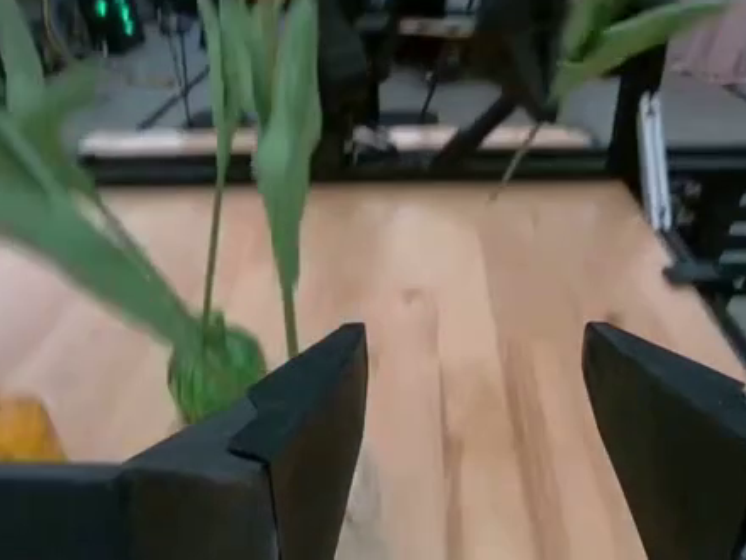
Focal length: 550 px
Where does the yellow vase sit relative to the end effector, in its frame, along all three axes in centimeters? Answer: Move the gripper 22.5 centimetres left, 12.4 centimetres down and 13.4 centimetres forward.
